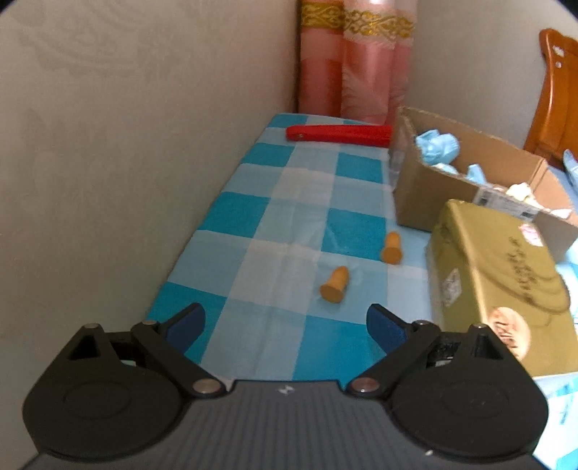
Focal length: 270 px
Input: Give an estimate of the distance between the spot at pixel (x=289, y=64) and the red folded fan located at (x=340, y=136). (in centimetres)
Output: roughly 22.0 cm
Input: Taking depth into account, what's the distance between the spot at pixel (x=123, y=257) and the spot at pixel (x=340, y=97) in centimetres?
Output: About 51.6 cm.
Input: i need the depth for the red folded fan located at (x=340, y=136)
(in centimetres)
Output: 33.8 cm or so.
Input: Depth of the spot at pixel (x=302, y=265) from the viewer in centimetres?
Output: About 20.2 cm.
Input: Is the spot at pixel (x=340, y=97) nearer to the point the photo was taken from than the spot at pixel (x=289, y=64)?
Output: no
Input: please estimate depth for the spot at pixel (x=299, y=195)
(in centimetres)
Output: That's 26.1 cm.
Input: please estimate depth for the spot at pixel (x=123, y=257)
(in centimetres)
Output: Its depth is about 14.1 cm.
